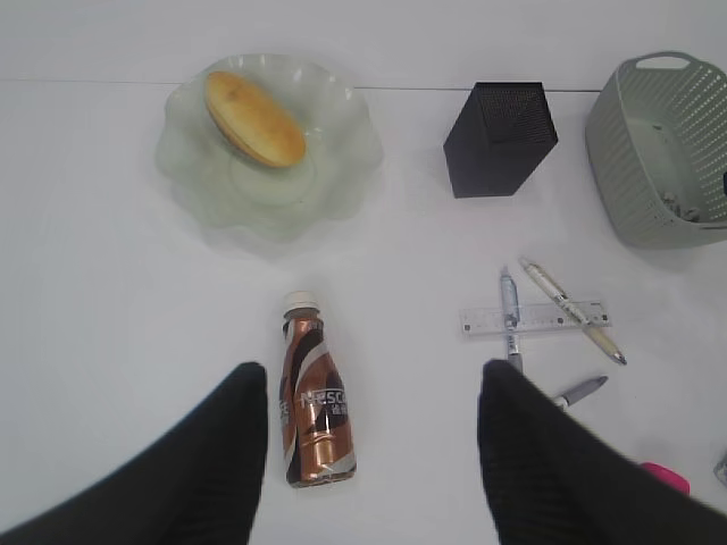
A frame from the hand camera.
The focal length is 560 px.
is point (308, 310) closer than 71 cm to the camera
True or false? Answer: true
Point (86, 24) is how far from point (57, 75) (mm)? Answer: approx 76 mm
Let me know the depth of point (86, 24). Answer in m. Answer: 0.639 m, roughly.
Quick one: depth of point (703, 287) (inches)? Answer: Somewhere near 24.8 in.
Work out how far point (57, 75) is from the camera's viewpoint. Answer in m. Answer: Roughly 0.608 m.
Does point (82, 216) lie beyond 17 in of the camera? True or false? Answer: true
